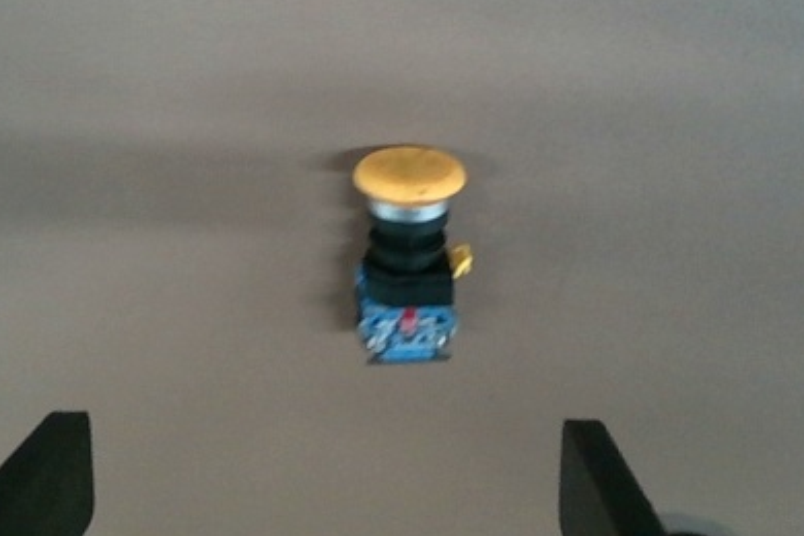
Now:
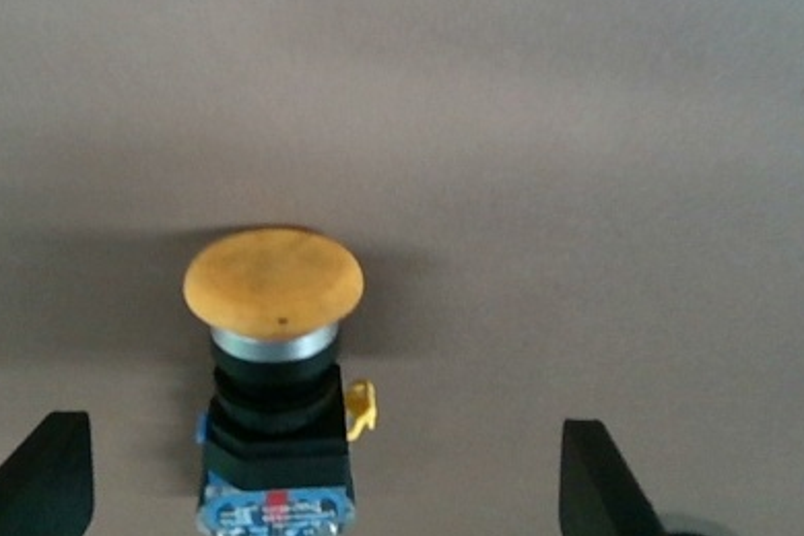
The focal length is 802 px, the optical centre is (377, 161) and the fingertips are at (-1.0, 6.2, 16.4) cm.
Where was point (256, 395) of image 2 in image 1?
[398, 244]
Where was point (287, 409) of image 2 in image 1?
[418, 254]
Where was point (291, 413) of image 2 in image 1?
[421, 256]
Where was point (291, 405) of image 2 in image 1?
[421, 251]
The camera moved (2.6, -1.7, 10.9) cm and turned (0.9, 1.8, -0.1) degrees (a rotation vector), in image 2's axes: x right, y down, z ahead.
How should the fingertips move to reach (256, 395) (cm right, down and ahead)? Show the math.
In image 1: (398, 244)
Lens distortion: small
Corrected for the turn = (398, 244) rotated by (-0.9, -1.8, 0.1) degrees = (373, 257)
Parallax in y = 257 − 395 = -138 px
Pixels from centre = 257 − 161 = 96 px
Depth = (focal length × move down − pixels from centre × move ahead) ÷ parallax = (802 × (-1.7) − 96 × 10.9) ÷ (-138) = (-1363.4 − 1046.4) ÷ (-138) = -2409.8 ÷ (-138) = 17.5 cm
Right of the camera = (x − centre x) × depth ÷ focal length = (256 − 377) × 17.5 ÷ 802 = -2.6 cm
Down from the camera = (y − centre y) × depth ÷ focal length = (395 − 161) × 17.5 ÷ 802 = 5.1 cm
Offset = (right, down, depth) − fingertips = (-2.6, 5.1, 17.5) − (-1.0, 6.2, 16.4) = (-1.6, -1.1, 1.1) cm
Would the fingertips close on that exact spot? maybe
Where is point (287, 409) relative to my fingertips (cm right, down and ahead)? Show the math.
In image 1: (418, 254)
Lens distortion: small
Corrected for the turn = (418, 254) rotated by (-0.9, -1.8, 0.1) degrees = (393, 267)
Parallax in y = 267 − 409 = -142 px
Pixels from centre = 267 − 161 = 106 px
Depth = (focal length × move down − pixels from centre × move ahead) ÷ parallax = (802 × (-1.7) − 106 × 10.9) ÷ (-142) = (-1363.4 − 1155.4) ÷ (-142) = -2518.8 ÷ (-142) = 17.7 cm
Right of the camera = (x − centre x) × depth ÷ focal length = (287 − 377) × 17.7 ÷ 802 = -2.0 cm
Down from the camera = (y − centre y) × depth ÷ focal length = (409 − 161) × 17.7 ÷ 802 = 5.5 cm
Offset = (right, down, depth) − fingertips = (-2.0, 5.5, 17.7) − (-1.0, 6.2, 16.4) = (-1.0, -0.7, 1.3) cm
Would the fingertips close on that exact spot? maybe
